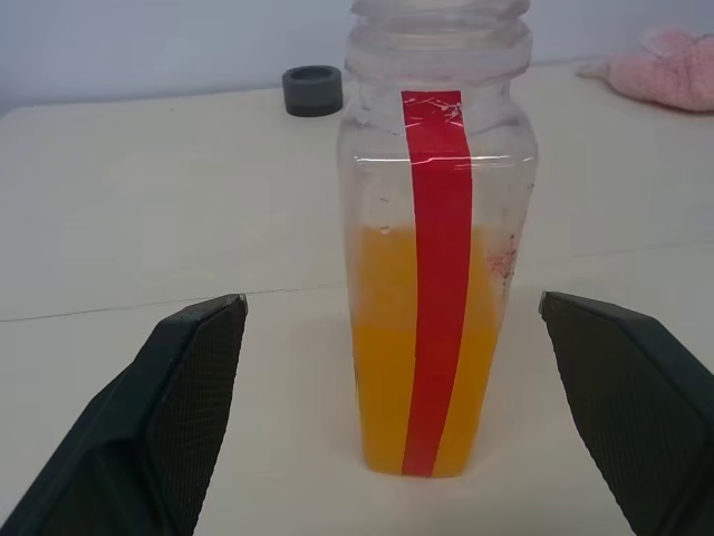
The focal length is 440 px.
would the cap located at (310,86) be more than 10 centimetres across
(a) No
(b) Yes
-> a
